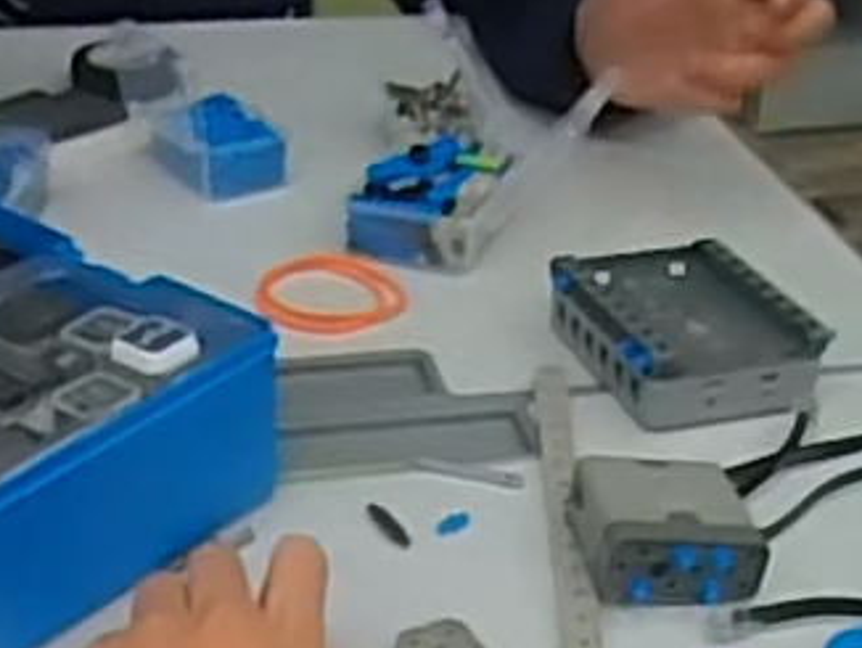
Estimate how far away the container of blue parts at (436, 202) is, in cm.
79.6
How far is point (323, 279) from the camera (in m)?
0.743
